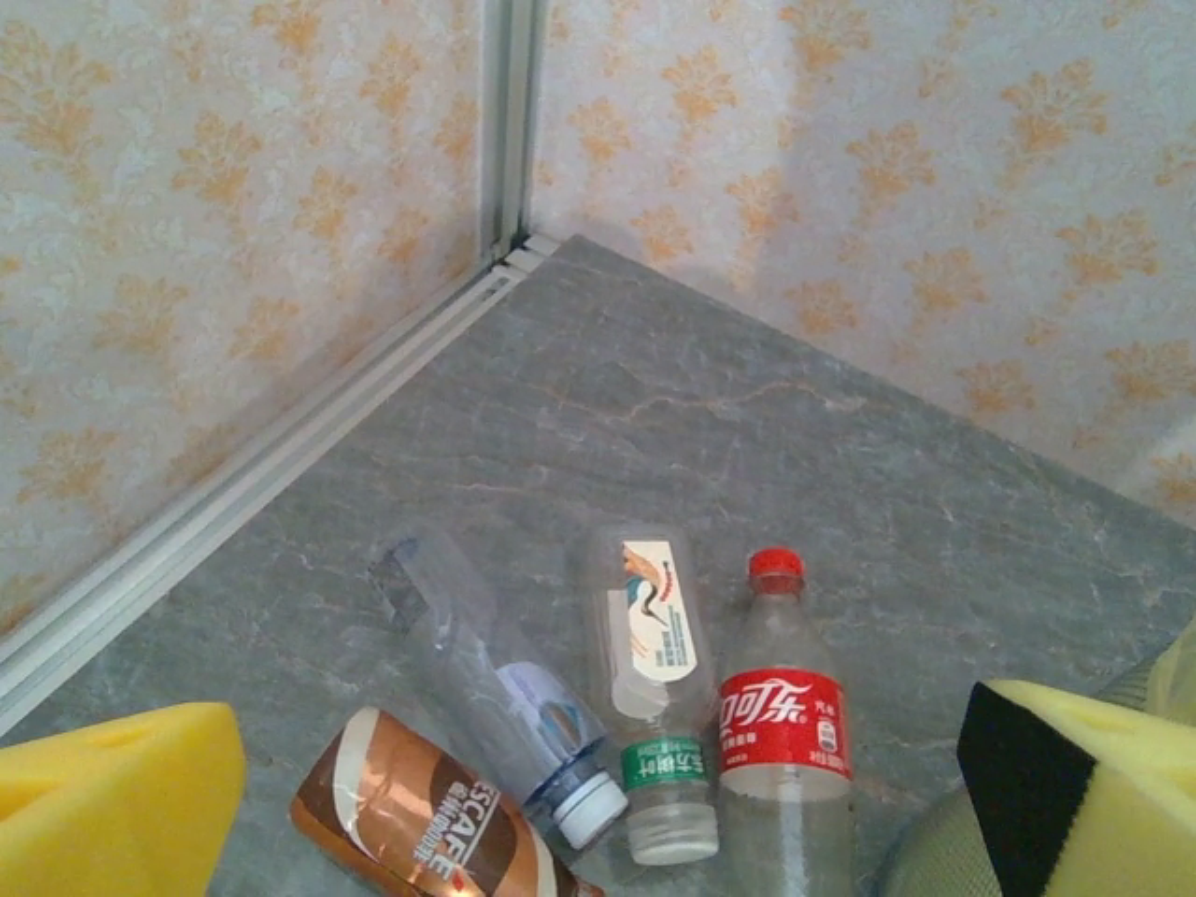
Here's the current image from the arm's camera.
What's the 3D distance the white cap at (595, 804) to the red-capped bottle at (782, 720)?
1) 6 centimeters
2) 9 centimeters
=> 2) 9 centimeters
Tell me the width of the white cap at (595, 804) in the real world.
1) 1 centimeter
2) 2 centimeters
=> 2) 2 centimeters
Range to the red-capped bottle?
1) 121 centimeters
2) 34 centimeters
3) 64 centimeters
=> 2) 34 centimeters
